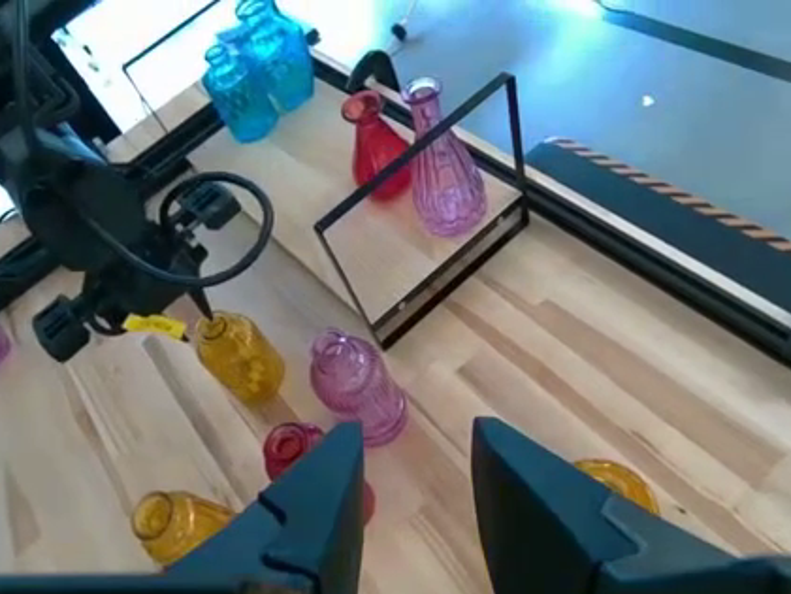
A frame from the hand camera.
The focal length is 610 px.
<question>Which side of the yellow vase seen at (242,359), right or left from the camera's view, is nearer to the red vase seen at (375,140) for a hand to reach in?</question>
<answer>right</answer>
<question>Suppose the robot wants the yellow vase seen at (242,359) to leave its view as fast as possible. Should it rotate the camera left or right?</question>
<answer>right</answer>
